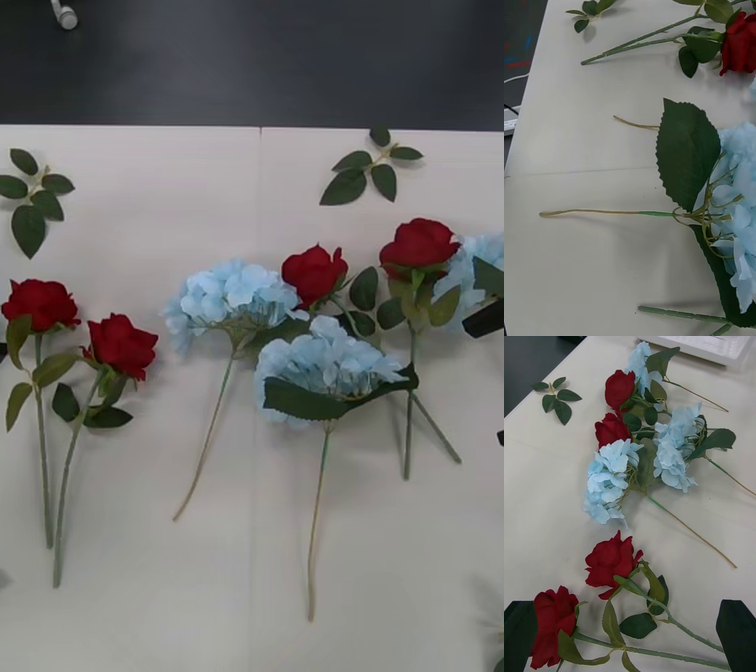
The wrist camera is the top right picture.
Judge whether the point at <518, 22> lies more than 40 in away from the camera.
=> Yes.
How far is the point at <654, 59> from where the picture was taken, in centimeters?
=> Seen from the camera, the point at <654, 59> lies at a depth of 47.5 cm.
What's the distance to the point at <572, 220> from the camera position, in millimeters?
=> Seen from the camera, the point at <572, 220> lies at a depth of 389 mm.
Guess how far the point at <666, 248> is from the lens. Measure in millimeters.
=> The point at <666, 248> appears at a camera distance of 341 mm.
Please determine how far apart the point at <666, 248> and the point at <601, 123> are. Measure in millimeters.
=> Measured point to point, the point at <666, 248> and the point at <601, 123> are 213 mm apart.
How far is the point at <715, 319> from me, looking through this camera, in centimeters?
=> From the lens, the point at <715, 319> is about 29.4 cm away.
